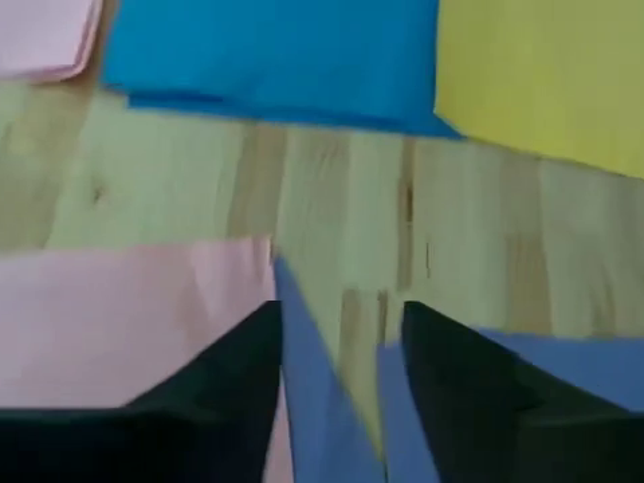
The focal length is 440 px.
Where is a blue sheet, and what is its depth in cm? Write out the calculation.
Location: (310, 61)
Opposite edges: (107, 44), (433, 68)
Span in pixels = sqrt((433 - 107)^2 + (68 - 44)^2) = 327 px
True span ≈ 23.6 cm
Distance = focal length * true span / span in pixels = 440 * 23.6 / 327 = 31.8 cm
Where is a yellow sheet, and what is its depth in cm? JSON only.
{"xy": [578, 79], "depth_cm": 33.7}
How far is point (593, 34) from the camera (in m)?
0.356
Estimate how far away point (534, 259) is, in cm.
28.1
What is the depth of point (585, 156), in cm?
31.3
